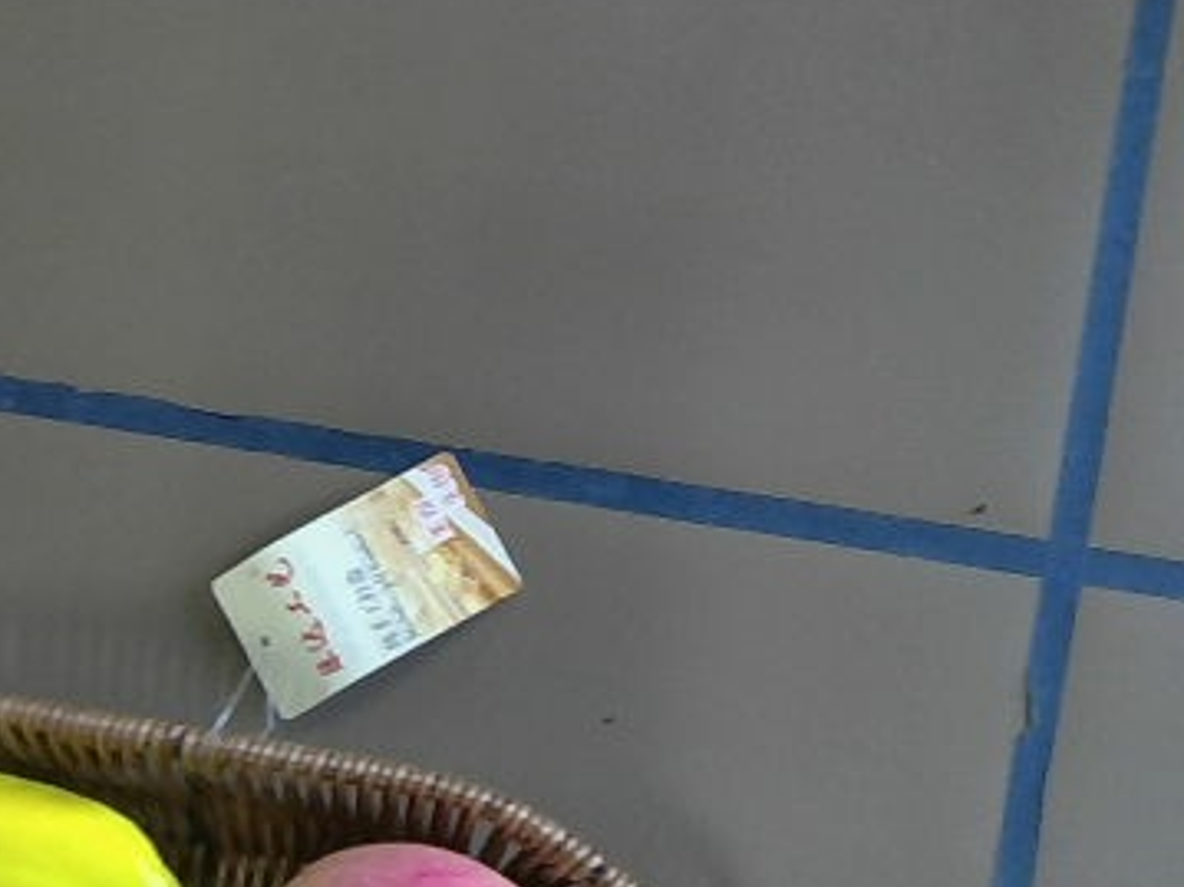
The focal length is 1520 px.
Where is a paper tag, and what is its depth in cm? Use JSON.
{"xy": [377, 578], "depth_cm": 39.8}
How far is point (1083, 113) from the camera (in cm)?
39.9
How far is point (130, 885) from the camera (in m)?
0.358
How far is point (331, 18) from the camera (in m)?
0.417
